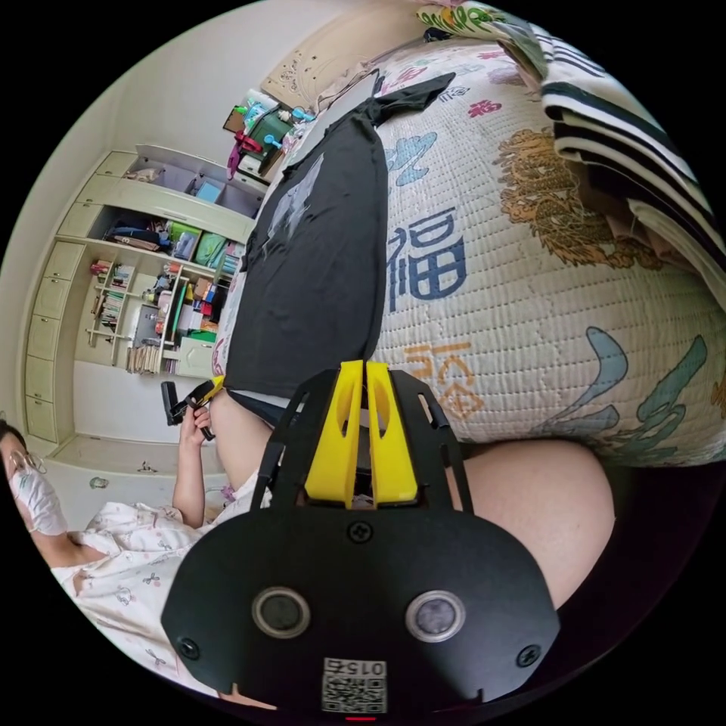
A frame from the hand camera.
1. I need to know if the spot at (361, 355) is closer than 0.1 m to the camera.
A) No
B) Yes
A
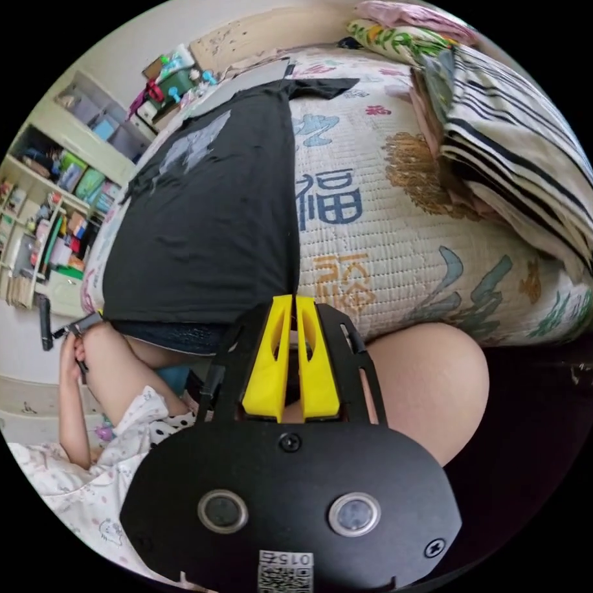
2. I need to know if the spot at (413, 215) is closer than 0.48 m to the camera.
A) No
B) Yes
B
